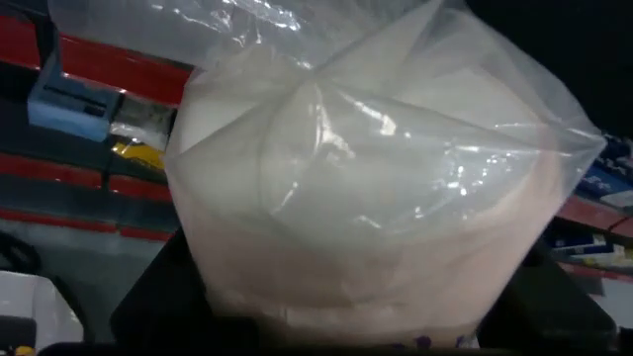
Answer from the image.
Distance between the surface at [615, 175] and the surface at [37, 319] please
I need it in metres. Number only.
1.149

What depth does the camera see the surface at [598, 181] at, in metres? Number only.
0.498

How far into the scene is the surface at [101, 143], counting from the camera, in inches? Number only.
24.1

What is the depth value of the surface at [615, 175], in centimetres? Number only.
50.5

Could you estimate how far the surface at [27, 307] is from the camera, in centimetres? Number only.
71.0

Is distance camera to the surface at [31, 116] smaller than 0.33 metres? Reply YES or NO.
NO.

